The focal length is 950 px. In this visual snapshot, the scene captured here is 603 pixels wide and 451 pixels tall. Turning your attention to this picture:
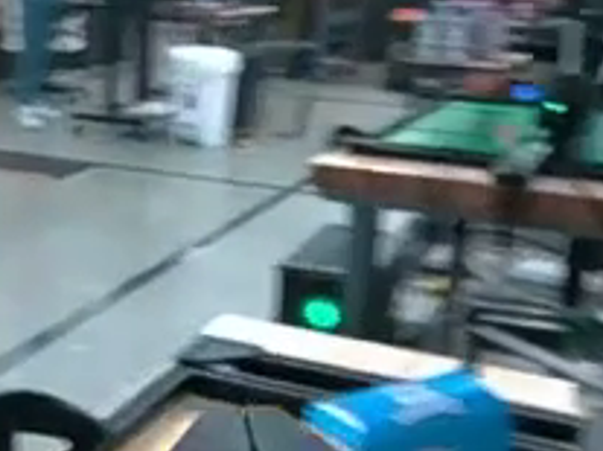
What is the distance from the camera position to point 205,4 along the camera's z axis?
5667 millimetres

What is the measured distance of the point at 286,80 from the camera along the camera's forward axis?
19.196 ft

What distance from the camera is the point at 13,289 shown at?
136.61 inches

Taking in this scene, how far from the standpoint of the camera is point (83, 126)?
6.11 m

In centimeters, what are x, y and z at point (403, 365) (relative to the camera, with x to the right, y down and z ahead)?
(8.5, 12.3, 84.0)

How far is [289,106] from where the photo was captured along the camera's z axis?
586.5 cm

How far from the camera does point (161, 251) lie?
4.01m

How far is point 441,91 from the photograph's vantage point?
2327 millimetres

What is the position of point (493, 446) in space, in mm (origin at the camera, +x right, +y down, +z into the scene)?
(78, 93, 402)

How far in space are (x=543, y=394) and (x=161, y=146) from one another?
5.12 meters

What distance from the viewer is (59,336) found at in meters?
3.06

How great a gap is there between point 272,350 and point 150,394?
0.445 ft

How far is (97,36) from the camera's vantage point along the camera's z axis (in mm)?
5855

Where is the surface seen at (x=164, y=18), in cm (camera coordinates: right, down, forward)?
(-85.1, -124.9, 576.4)
